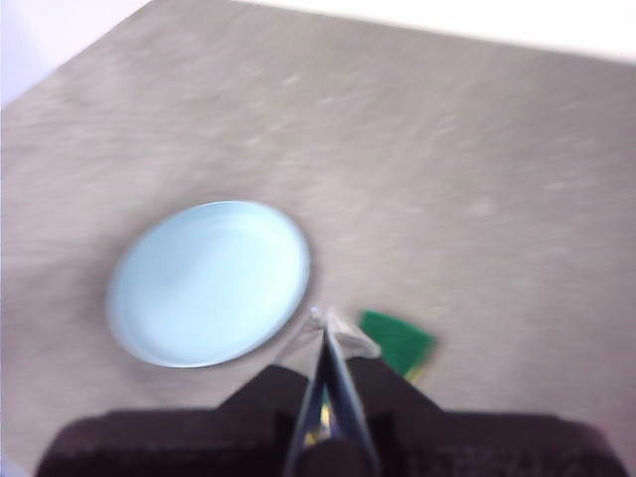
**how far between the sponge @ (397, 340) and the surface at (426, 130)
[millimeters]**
It comes to 314 mm.

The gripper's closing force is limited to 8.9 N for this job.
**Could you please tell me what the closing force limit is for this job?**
8.9 N

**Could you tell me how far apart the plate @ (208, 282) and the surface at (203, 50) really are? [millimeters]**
Looks like 476 mm.

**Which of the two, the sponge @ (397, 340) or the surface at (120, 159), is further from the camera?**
Farther: the surface at (120, 159)

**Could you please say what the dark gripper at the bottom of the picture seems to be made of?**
It seems to be made mostly of dark plastic or metal.

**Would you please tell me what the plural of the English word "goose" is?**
The plural of "goose" is "geese".

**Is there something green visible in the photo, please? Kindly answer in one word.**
Yes

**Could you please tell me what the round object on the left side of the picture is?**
It is a light blue plate.

